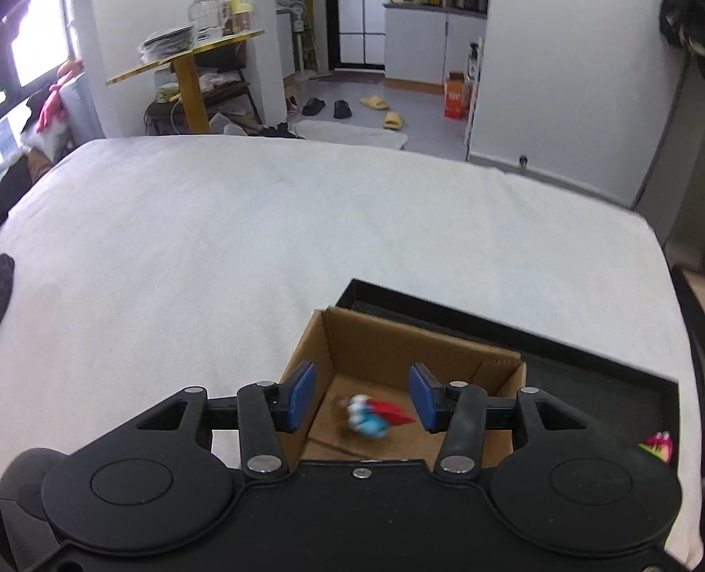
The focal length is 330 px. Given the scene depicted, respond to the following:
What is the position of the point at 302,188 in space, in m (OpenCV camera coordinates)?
(-0.104, -0.171, 0.533)

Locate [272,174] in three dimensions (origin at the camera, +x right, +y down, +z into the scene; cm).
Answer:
(-16.8, -21.6, 57.1)

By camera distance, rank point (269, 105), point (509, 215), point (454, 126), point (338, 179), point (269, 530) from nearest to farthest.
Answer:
point (269, 530) → point (509, 215) → point (338, 179) → point (269, 105) → point (454, 126)

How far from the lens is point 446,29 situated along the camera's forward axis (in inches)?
70.55

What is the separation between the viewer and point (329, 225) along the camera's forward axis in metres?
0.466

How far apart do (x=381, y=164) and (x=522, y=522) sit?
60.6 cm

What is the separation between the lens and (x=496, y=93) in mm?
1203

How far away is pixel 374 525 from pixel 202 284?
1.356 feet

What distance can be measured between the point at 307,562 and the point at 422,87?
277.1 centimetres

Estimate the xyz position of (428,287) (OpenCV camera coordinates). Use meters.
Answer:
(0.077, -0.003, 0.389)

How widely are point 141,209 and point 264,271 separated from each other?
359 mm

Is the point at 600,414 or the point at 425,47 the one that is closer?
the point at 600,414

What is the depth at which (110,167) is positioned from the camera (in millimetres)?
683

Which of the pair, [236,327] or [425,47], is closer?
[236,327]

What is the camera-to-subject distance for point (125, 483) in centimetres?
4.1

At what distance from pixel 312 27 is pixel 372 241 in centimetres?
307.4

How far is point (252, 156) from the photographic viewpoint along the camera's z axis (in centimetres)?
62.7

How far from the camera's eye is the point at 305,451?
25.1 centimetres

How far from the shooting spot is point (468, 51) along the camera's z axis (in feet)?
6.106

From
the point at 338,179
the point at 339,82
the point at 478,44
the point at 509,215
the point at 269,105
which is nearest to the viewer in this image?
the point at 509,215

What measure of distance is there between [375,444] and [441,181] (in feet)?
1.457

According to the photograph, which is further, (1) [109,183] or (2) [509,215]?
(1) [109,183]

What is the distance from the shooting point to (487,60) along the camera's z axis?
109.9cm
